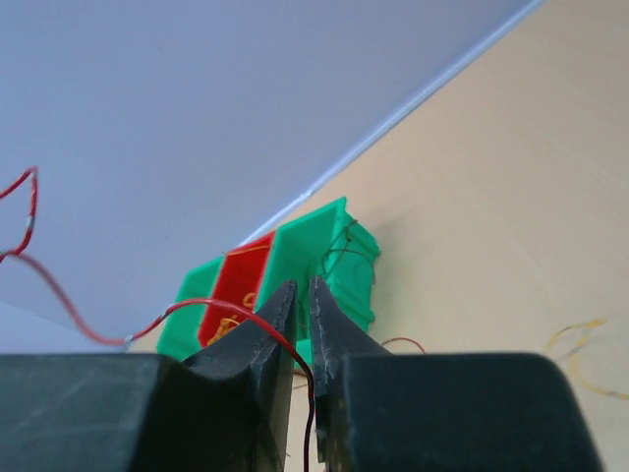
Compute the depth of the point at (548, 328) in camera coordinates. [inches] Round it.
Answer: It's about 12 inches away.
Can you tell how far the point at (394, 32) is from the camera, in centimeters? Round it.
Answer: It's about 57 centimeters away.
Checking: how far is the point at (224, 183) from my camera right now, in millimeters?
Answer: It's roughly 699 millimeters from the lens.
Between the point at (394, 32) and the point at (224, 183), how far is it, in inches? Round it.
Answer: They're about 15 inches apart.
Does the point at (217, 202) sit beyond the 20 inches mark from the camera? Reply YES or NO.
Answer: YES
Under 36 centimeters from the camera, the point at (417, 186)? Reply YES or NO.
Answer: NO
